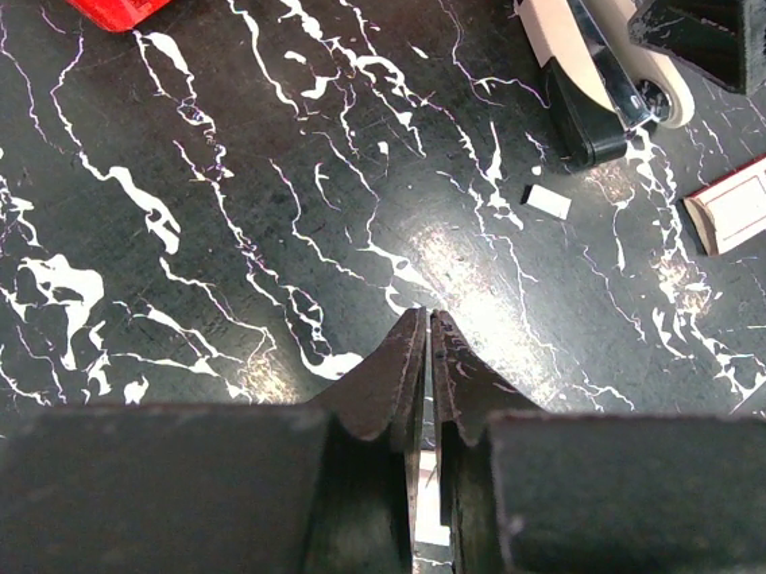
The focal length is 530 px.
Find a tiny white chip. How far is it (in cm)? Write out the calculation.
Pixel: (548, 201)
Opposite edges: (524, 191), (567, 210)
Span in pixels = sqrt((567 - 524)**2 + (210 - 191)**2) = 47 px
True span ~ 2.7 cm
Distance = focal length * true span / span in pixels = 530 * 2.7 / 47 = 30.4 cm
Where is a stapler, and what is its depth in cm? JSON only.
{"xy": [580, 8], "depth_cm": 30.6}
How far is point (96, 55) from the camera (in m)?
0.27
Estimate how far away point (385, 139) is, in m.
0.29
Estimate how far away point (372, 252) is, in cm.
28.9
